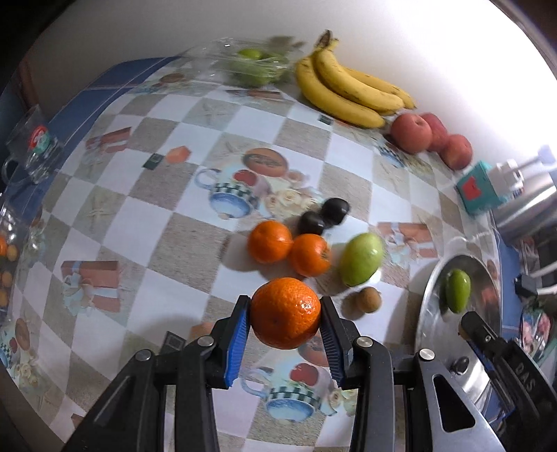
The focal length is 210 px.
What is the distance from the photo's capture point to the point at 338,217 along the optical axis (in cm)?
19.9

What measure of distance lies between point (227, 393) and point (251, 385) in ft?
0.074

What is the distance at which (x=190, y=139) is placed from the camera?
22.1 centimetres

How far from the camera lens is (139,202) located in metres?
0.185

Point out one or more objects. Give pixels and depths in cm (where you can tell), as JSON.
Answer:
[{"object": "bowl", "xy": [430, 306]}, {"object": "steel kettle", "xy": [529, 212]}, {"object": "green mango-like fruit", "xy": [361, 259], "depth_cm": 17.2}, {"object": "glass mug", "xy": [33, 153]}, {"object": "white plug", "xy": [507, 178]}, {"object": "orange mandarin", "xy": [285, 313], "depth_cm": 9.6}]

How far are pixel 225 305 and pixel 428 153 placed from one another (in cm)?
43.0

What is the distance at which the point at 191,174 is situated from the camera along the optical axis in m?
0.206

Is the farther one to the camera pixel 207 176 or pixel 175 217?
pixel 207 176

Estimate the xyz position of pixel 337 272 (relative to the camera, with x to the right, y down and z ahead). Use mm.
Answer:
(53, 27, 199)

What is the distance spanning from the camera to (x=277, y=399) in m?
0.147

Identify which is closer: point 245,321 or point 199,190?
point 245,321

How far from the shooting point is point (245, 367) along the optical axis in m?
0.154

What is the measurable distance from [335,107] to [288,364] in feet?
1.090

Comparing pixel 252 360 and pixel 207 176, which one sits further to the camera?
pixel 207 176

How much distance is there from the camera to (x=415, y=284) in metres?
0.211

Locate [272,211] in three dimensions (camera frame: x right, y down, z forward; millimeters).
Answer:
(-9, -33, 208)

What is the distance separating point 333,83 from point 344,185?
0.563 ft

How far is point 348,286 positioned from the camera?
0.179 m
